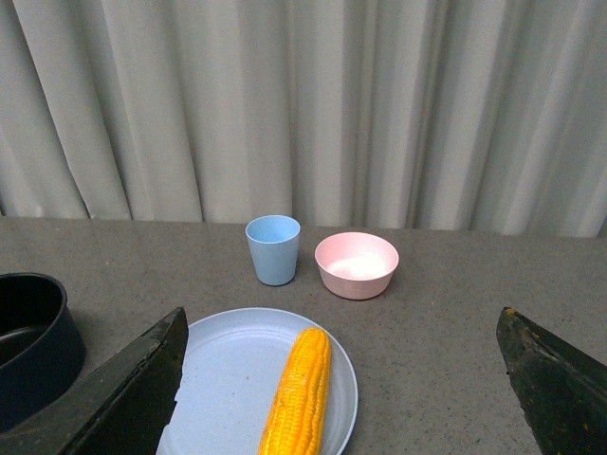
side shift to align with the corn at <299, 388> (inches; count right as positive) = -0.5
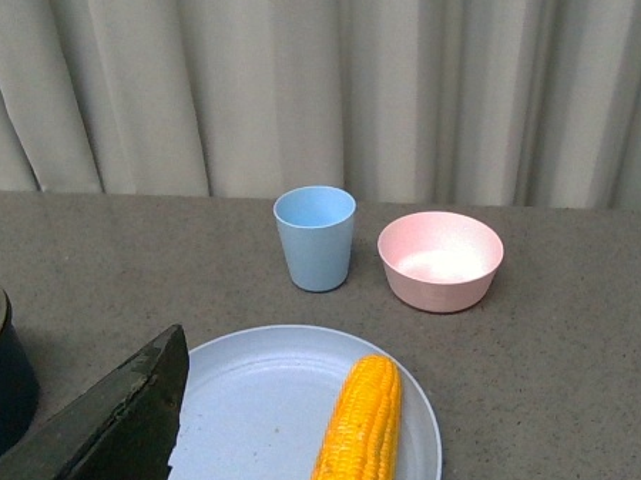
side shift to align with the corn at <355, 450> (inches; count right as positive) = -0.5
